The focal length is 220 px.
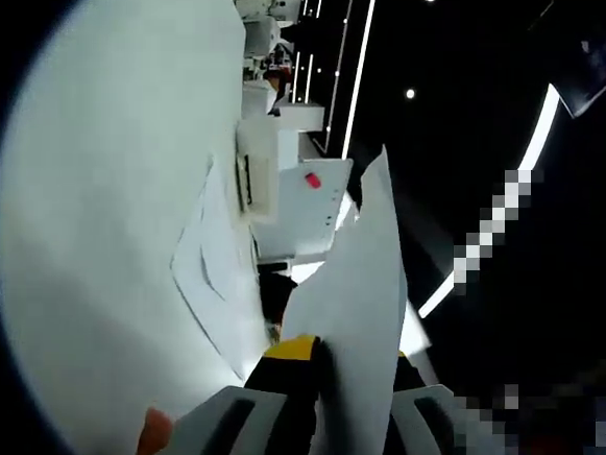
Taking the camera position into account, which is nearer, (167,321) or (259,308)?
(167,321)

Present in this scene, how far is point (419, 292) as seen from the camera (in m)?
3.01

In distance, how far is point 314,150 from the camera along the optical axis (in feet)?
19.52

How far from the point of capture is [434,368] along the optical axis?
7.053 ft

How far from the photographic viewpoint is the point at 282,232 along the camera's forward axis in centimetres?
161.0

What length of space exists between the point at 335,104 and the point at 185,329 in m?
6.05

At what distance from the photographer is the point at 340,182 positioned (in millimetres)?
1349

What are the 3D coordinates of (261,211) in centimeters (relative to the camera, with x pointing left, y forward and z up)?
(17.6, 91.6, 6.8)

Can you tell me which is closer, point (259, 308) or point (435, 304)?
point (259, 308)

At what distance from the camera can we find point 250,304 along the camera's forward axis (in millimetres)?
721

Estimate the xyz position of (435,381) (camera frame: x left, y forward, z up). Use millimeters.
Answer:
(-1715, 2004, -2071)

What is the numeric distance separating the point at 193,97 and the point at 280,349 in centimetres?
28.0

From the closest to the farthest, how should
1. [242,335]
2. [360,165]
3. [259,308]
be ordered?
[242,335], [259,308], [360,165]

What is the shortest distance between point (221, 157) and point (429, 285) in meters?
3.29

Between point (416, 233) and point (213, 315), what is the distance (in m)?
3.31

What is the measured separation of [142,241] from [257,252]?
1.64m

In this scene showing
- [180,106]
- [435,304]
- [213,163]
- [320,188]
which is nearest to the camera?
[180,106]

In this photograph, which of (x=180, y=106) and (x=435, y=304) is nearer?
(x=180, y=106)

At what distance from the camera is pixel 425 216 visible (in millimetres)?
2811

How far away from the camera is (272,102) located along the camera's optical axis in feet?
5.49

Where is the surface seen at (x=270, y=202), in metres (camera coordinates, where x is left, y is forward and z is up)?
(0.133, 0.891, 0.100)

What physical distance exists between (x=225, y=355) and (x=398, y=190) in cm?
357.1

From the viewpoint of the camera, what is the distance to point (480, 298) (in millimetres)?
1855
